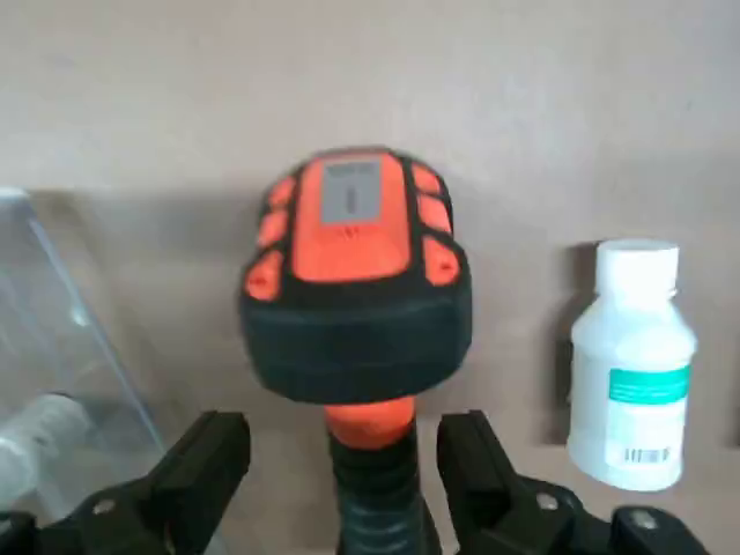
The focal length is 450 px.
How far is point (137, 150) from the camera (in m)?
0.192
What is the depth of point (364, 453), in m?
0.137
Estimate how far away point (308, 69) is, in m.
0.183
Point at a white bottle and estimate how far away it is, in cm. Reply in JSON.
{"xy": [633, 341], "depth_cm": 17.3}
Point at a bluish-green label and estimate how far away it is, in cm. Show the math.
Location: (638, 387)
Endpoints: (609, 388), (687, 384)
Size in the image = √((687 - 609)² + (388 - 384)²) = 78 px
Real size ≈ 3.0 cm
Distance from the camera = focal length × real size / size in the image = 450 × 3.0 / 78 = 17.3 cm
